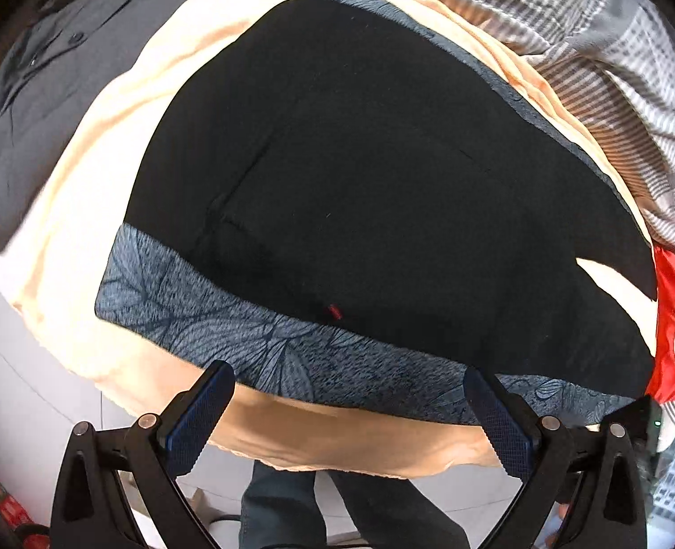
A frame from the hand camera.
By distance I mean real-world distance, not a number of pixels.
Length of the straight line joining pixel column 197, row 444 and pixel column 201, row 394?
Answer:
0.019 m
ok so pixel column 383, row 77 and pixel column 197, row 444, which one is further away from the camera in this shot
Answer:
Pixel column 383, row 77
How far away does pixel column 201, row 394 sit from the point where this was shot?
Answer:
0.081 m
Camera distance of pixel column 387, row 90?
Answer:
0.171 m
